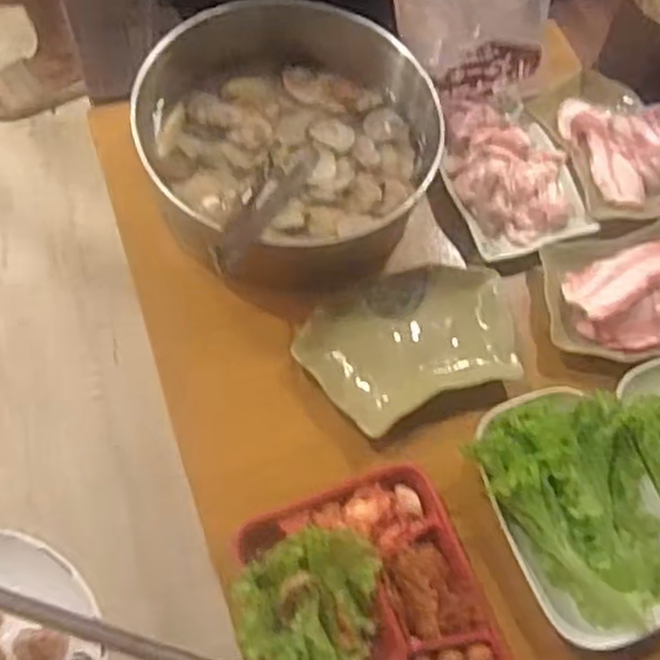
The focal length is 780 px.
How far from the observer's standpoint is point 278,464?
74.1cm

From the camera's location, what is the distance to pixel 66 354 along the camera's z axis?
1.54 m

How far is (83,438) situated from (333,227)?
2.829 ft

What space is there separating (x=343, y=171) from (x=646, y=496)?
44.9 centimetres

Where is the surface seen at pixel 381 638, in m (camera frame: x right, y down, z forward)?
(0.044, 0.258, 0.660)

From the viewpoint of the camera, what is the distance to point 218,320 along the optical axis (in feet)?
2.54

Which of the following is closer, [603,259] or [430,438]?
[430,438]

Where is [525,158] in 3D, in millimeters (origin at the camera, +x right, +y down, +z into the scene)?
(218, -190, 863)

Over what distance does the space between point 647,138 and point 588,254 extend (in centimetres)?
16.5

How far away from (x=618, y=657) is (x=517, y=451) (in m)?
0.21

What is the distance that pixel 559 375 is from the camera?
79.9 cm

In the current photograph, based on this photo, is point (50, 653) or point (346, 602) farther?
point (346, 602)

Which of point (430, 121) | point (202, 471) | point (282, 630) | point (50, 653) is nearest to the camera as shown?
point (50, 653)

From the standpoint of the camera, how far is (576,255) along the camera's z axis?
855 millimetres

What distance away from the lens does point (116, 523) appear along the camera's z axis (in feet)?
4.68

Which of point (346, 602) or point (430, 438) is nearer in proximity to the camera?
point (346, 602)

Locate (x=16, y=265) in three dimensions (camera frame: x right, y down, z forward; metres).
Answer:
(-0.635, -0.130, 1.604)

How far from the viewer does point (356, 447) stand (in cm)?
74.7

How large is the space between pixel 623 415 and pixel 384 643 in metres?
0.30

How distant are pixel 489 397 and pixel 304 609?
28.6 centimetres

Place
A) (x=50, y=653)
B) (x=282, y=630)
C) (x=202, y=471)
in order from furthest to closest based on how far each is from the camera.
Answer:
(x=202, y=471), (x=282, y=630), (x=50, y=653)

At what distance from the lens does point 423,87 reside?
809 mm

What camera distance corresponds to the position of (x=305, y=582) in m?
0.66
